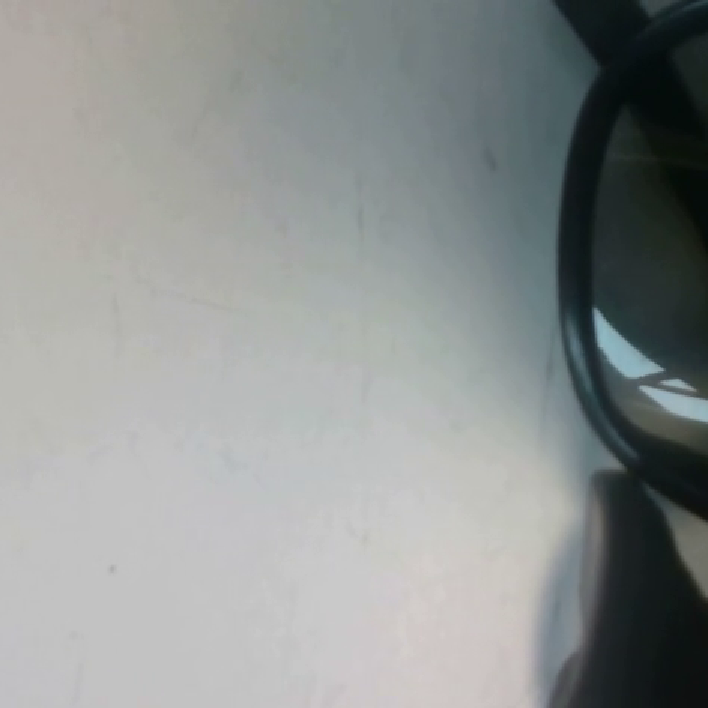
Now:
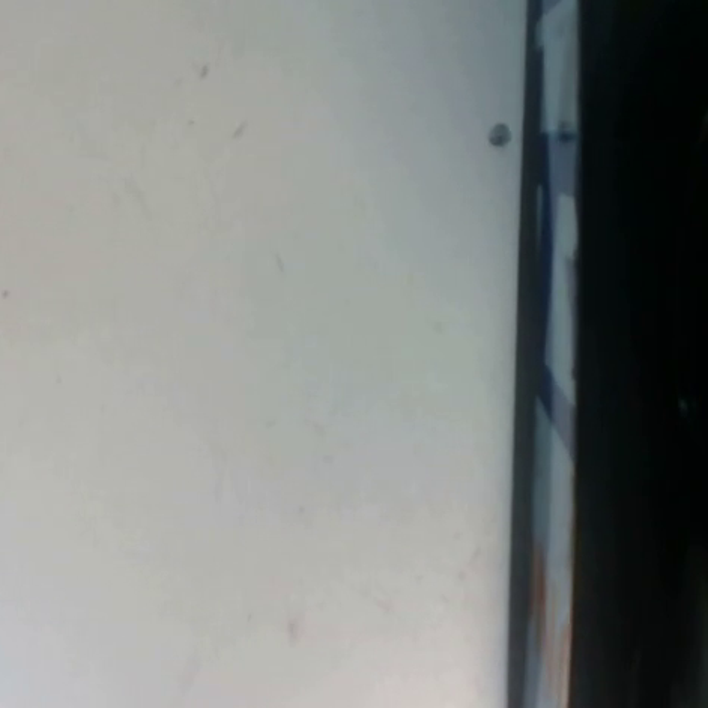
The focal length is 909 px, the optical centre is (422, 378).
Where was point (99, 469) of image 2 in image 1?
out of view
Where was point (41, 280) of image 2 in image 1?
out of view
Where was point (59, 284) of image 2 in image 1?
out of view
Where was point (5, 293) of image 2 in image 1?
out of view
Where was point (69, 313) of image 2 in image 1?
out of view
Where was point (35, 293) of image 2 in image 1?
out of view
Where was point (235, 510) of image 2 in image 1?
out of view
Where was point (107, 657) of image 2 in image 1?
out of view
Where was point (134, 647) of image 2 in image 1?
out of view
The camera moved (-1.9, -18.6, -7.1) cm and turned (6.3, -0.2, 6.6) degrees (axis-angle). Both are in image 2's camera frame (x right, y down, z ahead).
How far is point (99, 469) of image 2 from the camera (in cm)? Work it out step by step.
Match in image 1: out of view, so can't triangulate
Depth ≈ 15.2 cm
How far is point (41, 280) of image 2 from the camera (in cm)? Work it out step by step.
Match in image 1: out of view, so can't triangulate
Depth ≈ 14.5 cm
